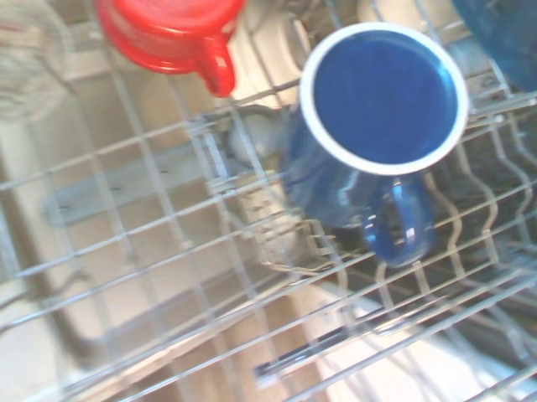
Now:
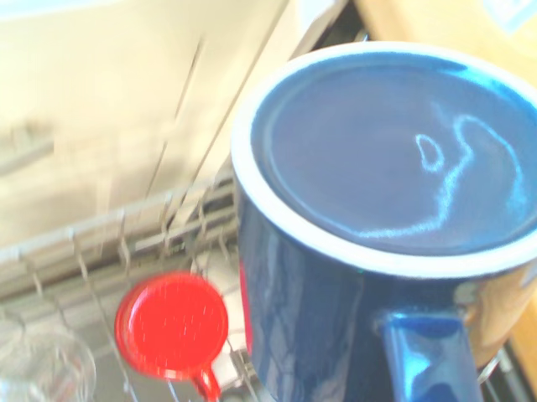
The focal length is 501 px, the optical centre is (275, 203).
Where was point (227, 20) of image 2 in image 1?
out of view
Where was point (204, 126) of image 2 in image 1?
out of view
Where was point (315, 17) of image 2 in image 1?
out of view
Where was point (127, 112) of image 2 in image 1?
out of view
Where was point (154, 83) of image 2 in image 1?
out of view
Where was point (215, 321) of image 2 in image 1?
out of view
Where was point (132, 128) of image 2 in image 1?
out of view
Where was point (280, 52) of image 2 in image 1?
out of view
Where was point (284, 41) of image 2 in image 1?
out of view
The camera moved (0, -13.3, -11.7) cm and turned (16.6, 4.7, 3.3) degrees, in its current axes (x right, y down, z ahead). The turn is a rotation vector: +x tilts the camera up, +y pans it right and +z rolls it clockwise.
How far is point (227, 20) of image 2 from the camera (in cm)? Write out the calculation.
Same point in image 1: out of view, so can't triangulate
Estimated depth ~ 32.8 cm
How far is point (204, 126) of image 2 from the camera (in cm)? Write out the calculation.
Same point in image 1: out of view, so can't triangulate
Estimated depth ~ 46.2 cm
